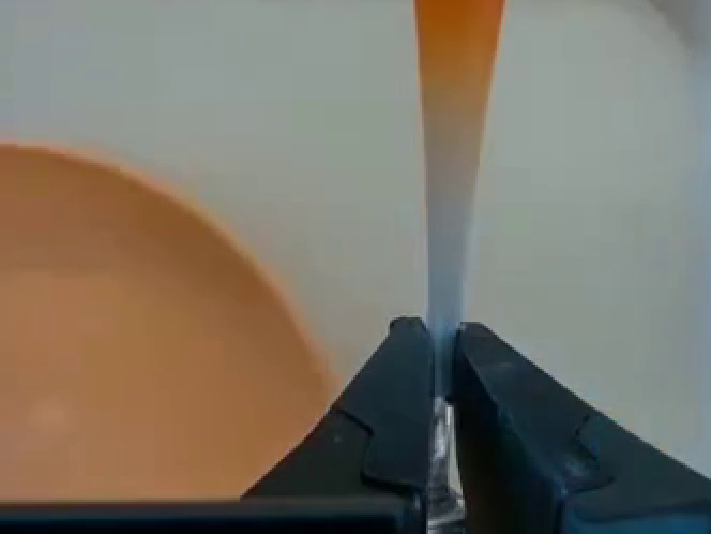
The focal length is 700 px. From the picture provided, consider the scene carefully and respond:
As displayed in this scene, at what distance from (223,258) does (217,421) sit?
2.28 inches

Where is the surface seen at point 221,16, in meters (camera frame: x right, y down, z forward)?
(-0.054, -0.103, 0.283)

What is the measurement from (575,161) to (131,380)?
18.6 centimetres

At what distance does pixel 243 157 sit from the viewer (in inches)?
10.93

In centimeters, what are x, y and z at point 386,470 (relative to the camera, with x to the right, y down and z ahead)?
(0.3, 1.8, 6.2)

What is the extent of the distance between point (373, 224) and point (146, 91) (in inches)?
4.22

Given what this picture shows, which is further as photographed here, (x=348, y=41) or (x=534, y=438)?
(x=348, y=41)

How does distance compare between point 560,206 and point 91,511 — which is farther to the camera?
point 560,206

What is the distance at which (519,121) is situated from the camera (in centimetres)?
27.1

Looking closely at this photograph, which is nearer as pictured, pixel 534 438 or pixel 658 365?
pixel 534 438

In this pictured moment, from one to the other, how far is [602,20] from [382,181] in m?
0.11

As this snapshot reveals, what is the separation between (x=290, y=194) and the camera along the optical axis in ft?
0.90

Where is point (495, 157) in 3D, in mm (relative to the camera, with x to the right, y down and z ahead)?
(56, -43, 271)

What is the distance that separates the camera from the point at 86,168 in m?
0.25

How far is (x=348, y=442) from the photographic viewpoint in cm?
6.7

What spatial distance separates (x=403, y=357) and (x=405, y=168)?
0.19m

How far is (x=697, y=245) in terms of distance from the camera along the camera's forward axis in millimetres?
262

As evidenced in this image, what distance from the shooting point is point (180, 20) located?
0.930 ft

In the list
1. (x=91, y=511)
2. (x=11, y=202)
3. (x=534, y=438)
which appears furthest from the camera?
(x=11, y=202)

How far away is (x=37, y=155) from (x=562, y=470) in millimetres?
234

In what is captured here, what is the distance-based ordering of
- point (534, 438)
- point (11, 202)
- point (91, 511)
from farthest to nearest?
point (11, 202) → point (534, 438) → point (91, 511)

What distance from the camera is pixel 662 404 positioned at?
0.839ft

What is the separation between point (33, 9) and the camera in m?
0.28
